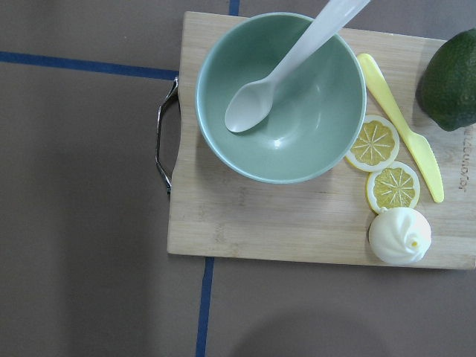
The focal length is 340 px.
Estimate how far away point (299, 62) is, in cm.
28.4
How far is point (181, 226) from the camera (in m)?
0.343
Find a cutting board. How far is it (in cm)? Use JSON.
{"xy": [245, 223], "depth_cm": 34.9}
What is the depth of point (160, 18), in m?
0.343
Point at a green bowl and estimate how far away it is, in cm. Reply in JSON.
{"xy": [298, 140], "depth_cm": 32.2}
